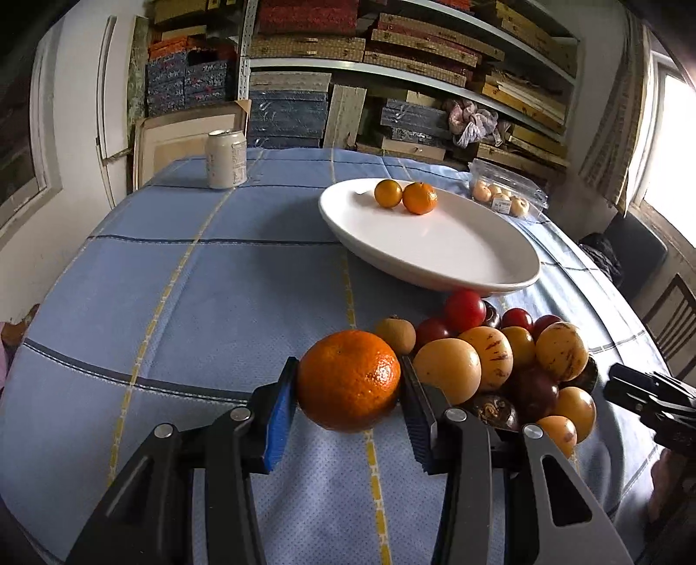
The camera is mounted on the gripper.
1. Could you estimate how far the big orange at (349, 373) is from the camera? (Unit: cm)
About 9.7 centimetres.
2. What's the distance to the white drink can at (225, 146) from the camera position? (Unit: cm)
The camera is 30.4 centimetres from the white drink can at (225, 146).
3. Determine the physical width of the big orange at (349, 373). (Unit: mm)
Maybe 40 millimetres.
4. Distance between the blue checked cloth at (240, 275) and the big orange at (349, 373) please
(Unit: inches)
Around 6.4 inches, point to point.
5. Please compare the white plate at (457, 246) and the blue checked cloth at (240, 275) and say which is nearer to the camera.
The blue checked cloth.
